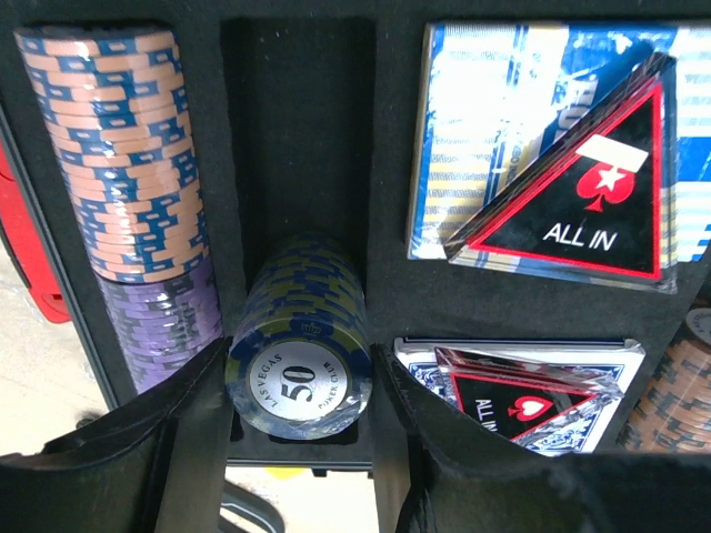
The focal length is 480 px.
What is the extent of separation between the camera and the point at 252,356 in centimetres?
12.0

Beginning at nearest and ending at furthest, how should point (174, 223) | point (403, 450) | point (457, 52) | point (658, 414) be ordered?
point (403, 450)
point (457, 52)
point (174, 223)
point (658, 414)

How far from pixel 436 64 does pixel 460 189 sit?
0.112ft

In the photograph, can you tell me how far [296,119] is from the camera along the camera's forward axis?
6.04 inches

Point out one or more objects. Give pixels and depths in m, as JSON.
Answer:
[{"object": "purple chips", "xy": [166, 327], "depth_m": 0.154}]

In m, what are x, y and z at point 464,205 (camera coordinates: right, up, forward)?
(0.031, 0.017, 0.139)

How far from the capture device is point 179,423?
81mm

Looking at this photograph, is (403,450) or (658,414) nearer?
(403,450)

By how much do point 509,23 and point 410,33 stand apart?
0.077 ft

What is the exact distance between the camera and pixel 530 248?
0.456 feet

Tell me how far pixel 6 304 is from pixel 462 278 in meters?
0.23

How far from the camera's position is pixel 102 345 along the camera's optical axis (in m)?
0.18

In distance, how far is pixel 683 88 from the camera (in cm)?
12.3

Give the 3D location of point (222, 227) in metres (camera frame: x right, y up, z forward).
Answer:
(-0.043, 0.013, 0.151)

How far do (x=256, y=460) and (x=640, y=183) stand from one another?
0.627 feet

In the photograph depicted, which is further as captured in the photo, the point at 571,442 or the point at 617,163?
the point at 571,442

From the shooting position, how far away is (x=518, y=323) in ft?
0.58

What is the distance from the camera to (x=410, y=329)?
0.578 feet
